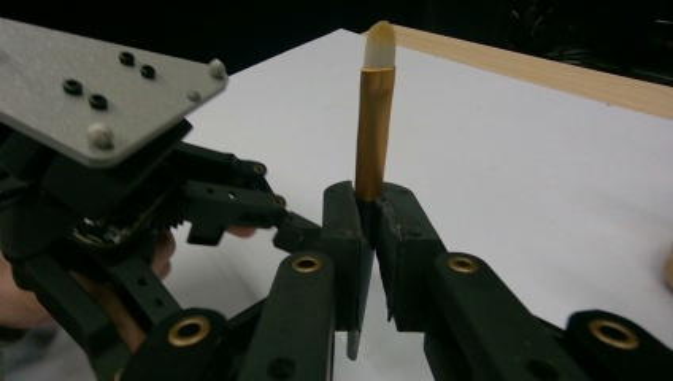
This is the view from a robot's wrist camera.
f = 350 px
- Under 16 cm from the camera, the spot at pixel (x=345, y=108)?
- no
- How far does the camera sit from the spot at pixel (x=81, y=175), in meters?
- 0.110 m
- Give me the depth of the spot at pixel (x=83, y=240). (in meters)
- 0.122 m
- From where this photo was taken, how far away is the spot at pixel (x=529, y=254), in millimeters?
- 218 mm
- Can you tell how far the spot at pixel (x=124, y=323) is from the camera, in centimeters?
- 12.4 cm
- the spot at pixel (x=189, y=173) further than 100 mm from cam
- yes
